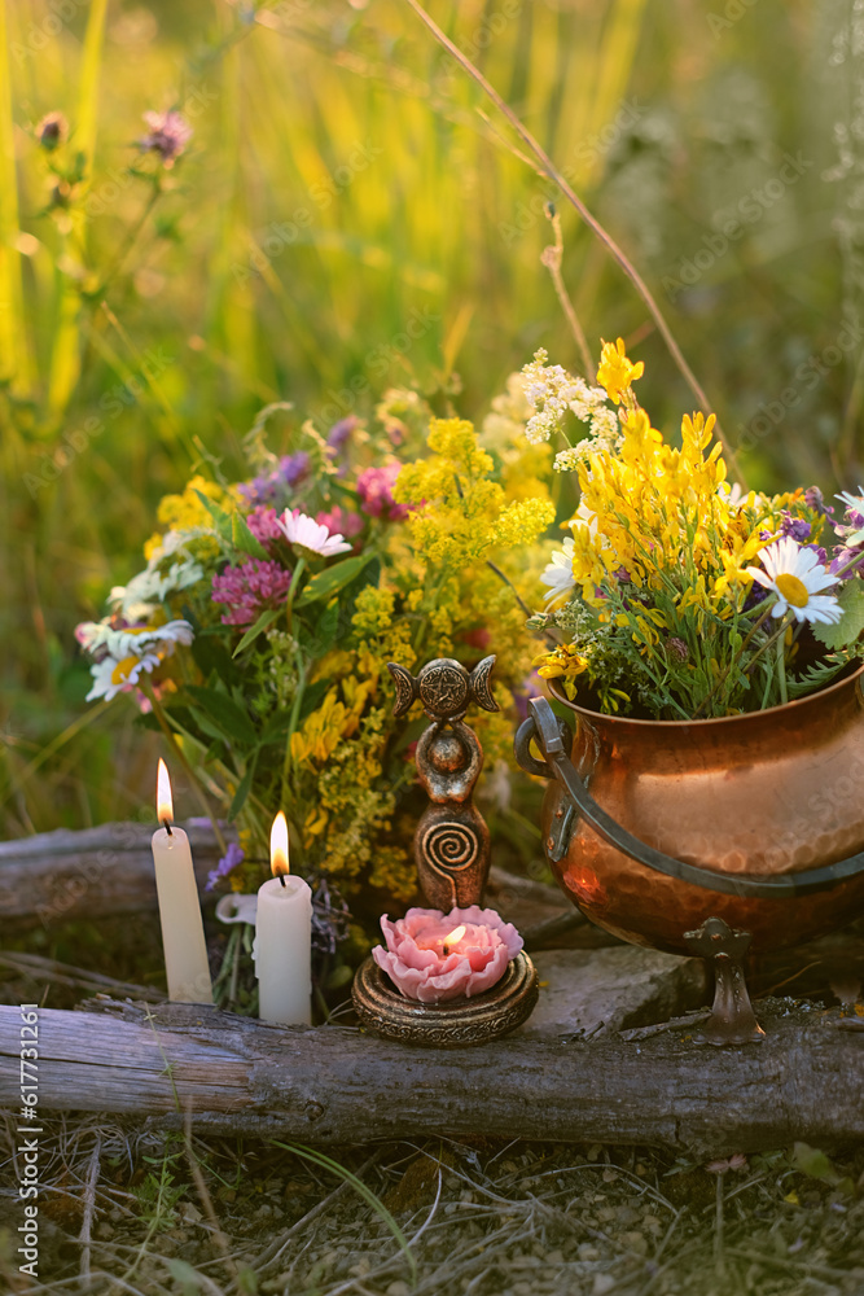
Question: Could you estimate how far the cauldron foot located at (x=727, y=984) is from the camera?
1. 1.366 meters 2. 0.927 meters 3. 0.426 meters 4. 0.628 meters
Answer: 4

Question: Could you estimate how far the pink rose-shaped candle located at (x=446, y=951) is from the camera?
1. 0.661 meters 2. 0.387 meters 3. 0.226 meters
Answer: 1

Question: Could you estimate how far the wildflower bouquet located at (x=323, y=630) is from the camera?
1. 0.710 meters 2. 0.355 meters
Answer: 1

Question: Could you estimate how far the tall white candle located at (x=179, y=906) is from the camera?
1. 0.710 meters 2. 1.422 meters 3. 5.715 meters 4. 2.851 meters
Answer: 1

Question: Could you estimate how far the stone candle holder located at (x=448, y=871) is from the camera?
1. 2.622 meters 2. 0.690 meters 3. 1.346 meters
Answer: 2

